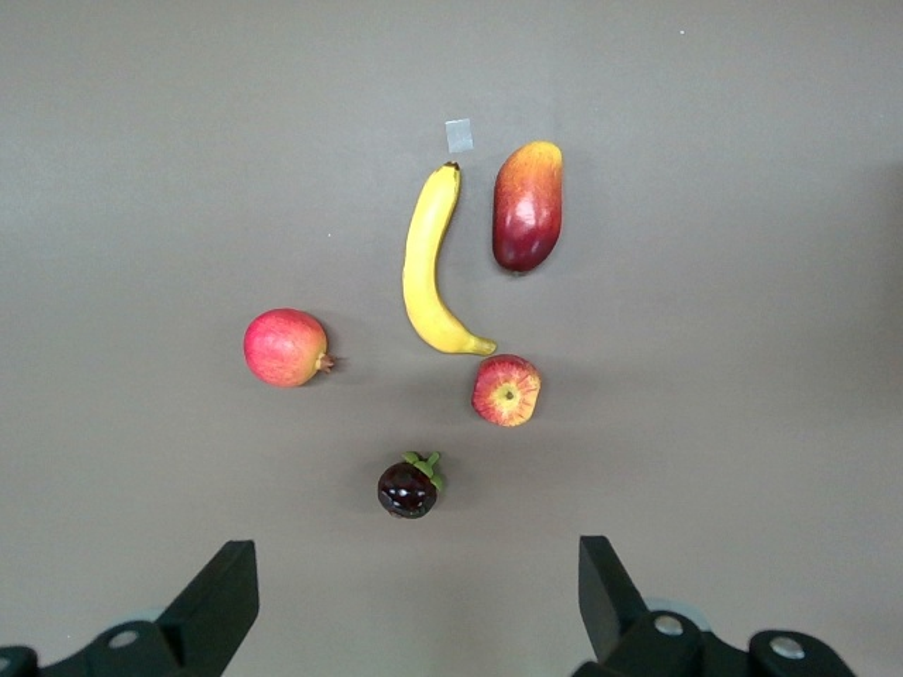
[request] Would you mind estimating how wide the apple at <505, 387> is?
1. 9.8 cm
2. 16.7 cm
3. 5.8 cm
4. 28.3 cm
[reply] 3.
